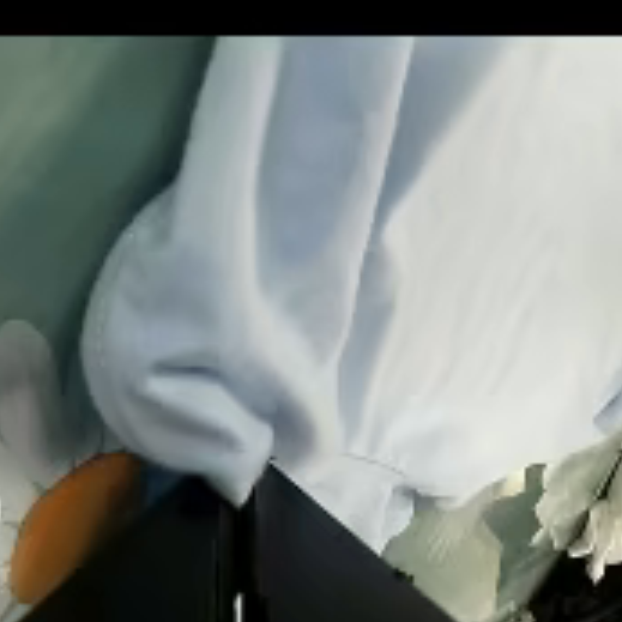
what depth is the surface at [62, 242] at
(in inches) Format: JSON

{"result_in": 5.7}

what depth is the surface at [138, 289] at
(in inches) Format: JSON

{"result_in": 6.0}

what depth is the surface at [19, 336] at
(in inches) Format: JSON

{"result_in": 5.8}

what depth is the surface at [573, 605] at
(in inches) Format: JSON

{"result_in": 34.9}

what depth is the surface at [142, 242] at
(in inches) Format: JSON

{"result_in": 6.1}

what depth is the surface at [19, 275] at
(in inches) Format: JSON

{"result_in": 5.5}

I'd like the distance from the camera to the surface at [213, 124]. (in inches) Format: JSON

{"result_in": 6.2}

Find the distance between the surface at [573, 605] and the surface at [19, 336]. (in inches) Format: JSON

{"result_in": 33.8}

